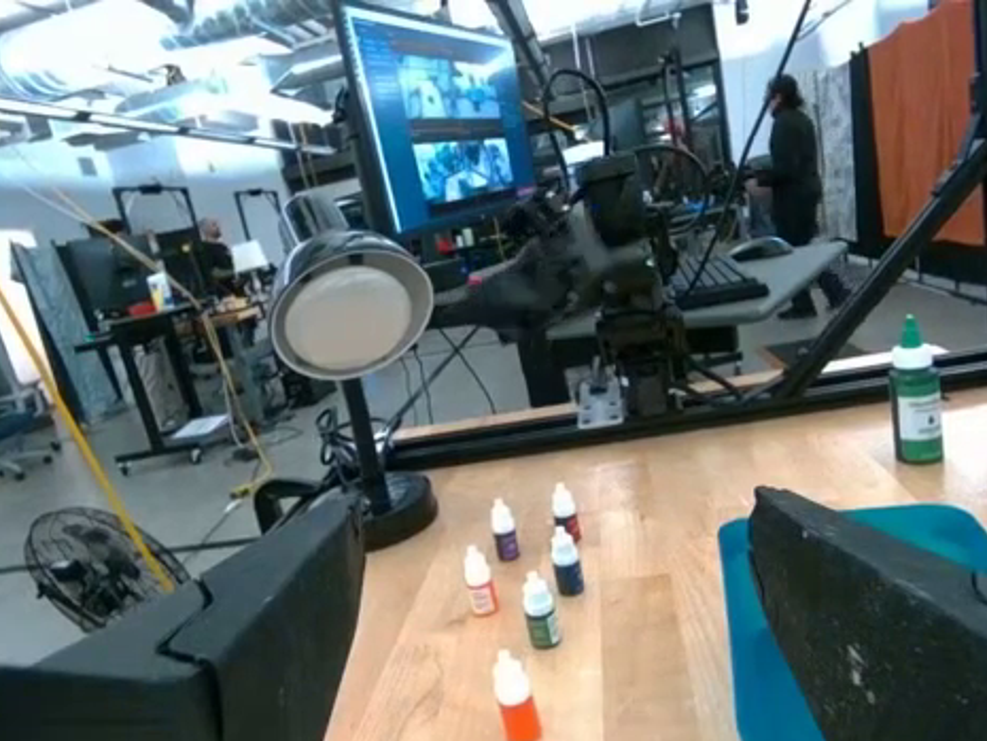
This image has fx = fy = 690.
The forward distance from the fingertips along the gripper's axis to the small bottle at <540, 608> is 25.7 centimeters.
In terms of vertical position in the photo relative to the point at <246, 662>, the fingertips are further up.
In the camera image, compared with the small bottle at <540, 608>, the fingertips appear higher.
